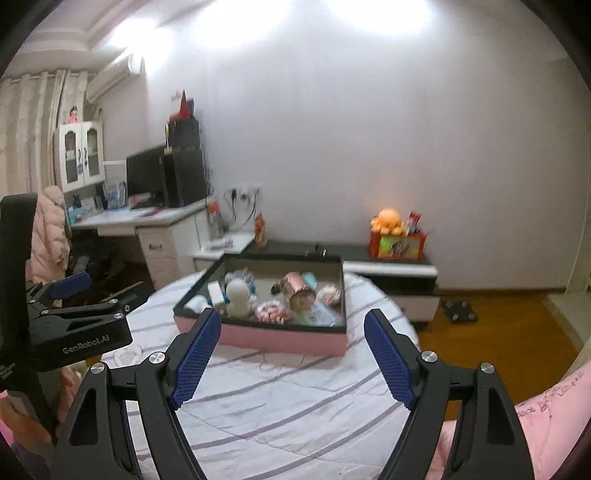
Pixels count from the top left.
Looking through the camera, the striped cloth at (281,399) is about 9.6 in away.
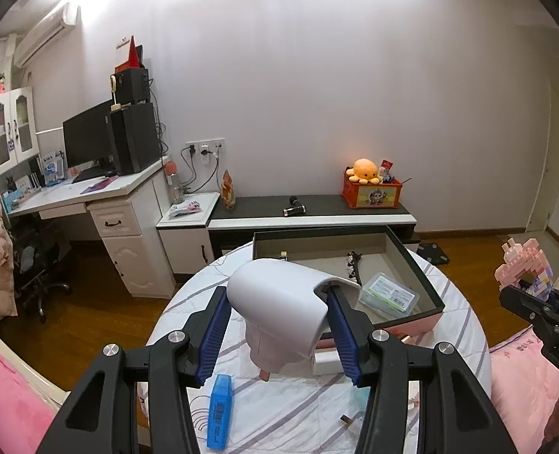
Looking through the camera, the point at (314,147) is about 52.6 in away.
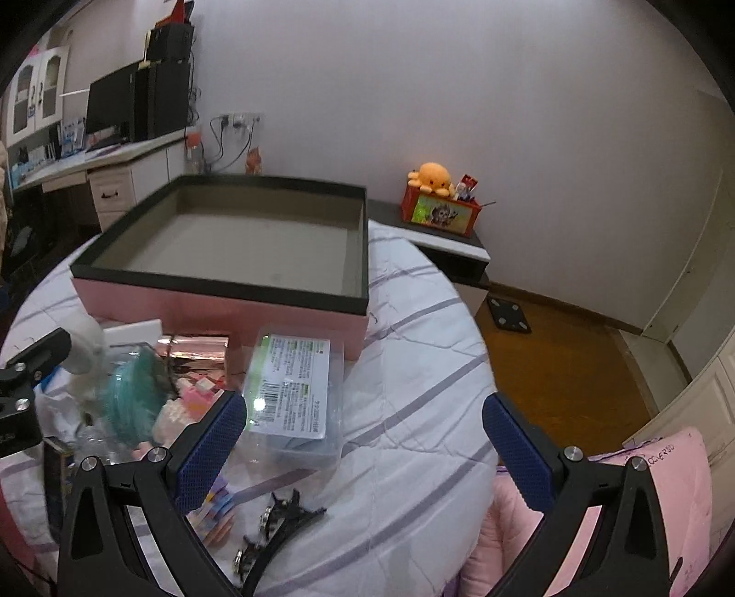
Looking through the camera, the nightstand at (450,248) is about 42.6 in away.
